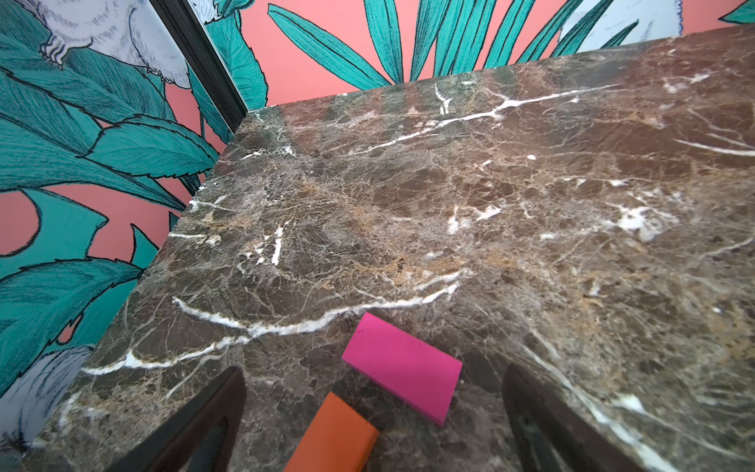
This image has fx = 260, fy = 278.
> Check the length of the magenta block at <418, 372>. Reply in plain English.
Tip to tip, the magenta block at <418, 372> measures about 2.3 inches.
